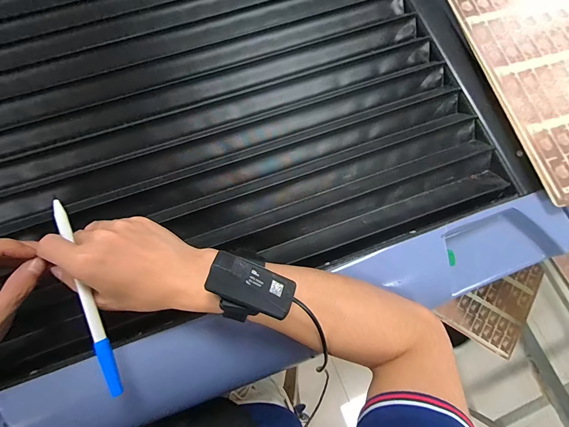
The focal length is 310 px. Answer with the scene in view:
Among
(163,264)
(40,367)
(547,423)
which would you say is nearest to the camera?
(163,264)

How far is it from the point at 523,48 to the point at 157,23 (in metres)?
0.486

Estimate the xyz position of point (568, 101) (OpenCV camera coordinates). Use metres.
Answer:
(0.348, -0.136, 0.379)

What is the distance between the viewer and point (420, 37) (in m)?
0.428

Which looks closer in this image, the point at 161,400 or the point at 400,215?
the point at 161,400

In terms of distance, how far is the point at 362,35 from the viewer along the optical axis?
1.442 ft

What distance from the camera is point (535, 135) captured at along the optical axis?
36.7cm

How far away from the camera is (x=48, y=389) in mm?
314

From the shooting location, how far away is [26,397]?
312 mm

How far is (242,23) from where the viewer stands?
1.420ft

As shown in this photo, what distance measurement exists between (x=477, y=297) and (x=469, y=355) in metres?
0.615

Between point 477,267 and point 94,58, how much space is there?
55.3 centimetres

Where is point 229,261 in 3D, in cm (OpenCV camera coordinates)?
(-4.2, 3.6, 23.4)

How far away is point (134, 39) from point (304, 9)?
9.41 inches

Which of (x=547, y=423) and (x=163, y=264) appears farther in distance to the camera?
(x=547, y=423)

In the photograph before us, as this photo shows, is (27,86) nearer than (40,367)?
No

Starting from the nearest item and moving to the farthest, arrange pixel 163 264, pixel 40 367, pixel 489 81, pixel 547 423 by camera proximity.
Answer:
pixel 163 264, pixel 40 367, pixel 489 81, pixel 547 423

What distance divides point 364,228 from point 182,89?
29.6cm

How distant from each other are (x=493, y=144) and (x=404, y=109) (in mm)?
117

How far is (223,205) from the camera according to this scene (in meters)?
0.370

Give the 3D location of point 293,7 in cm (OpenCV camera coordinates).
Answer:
(1.2, -29.3, 44.0)

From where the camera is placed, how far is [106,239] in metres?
0.248

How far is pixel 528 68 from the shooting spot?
390 millimetres
